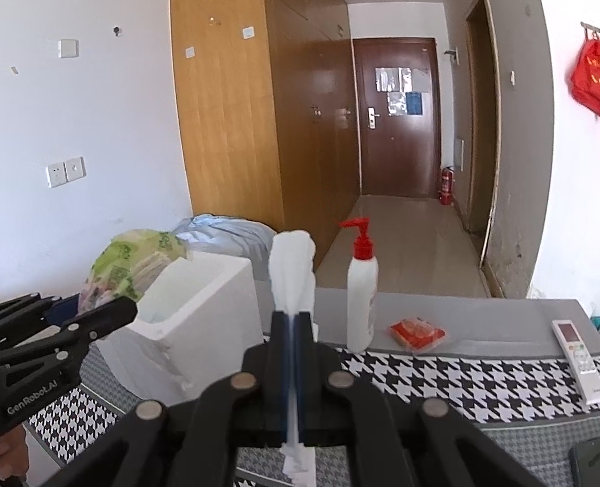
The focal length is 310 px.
**the depth at the point at [330, 388]?
a: 19 cm b: 8 cm c: 12 cm**
b

**What depth would a depth sensor at the camera report for the point at [307, 362]?
a: 19 cm b: 4 cm c: 9 cm d: 2 cm**
c

**Of the point at [182, 218] and the point at [486, 189], which one is farther from the camera?
a: the point at [486, 189] b: the point at [182, 218]**
a

**depth of the point at [429, 90]
a: 2053 cm b: 580 cm c: 1091 cm d: 308 cm**
d

**closer one? the point at [406, 204] / the point at [77, 134]
a: the point at [406, 204] b: the point at [77, 134]**
b

**Between the point at [77, 134] and the point at [330, 388], how far is it?
a: 134 cm b: 246 cm**
a

